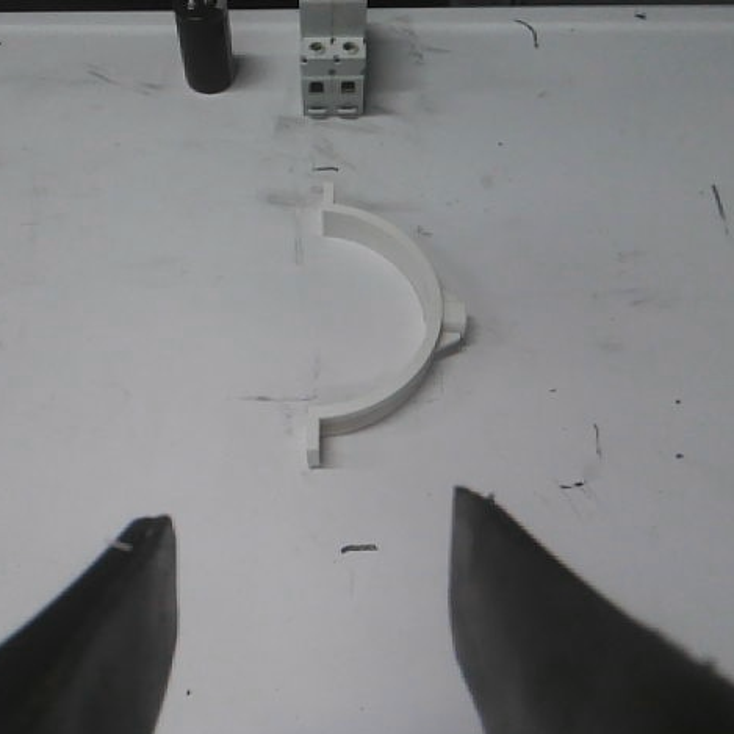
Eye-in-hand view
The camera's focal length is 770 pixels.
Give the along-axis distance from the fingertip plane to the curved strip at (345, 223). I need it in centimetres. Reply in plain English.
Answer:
The curved strip at (345, 223) lies ahead of the gripper tips, along the gripper axis, by 30.0 centimetres.
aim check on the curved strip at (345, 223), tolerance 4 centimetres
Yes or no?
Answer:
Yes.
